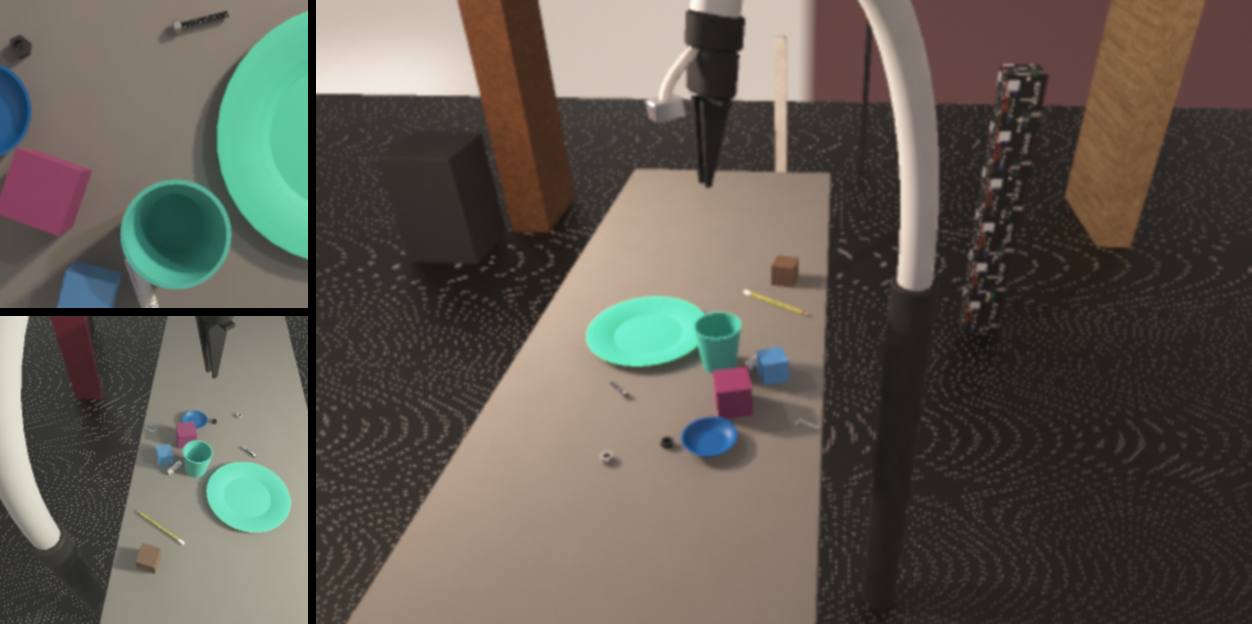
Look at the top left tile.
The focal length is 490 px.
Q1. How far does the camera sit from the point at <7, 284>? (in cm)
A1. 41.4 centimeters

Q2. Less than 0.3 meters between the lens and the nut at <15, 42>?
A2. nope

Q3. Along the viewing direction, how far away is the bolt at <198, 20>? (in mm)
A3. 405 millimeters

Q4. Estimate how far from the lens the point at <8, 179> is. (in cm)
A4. 36.4 centimeters

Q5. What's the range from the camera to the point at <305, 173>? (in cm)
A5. 40.2 centimeters

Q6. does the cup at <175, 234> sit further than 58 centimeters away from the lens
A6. nope

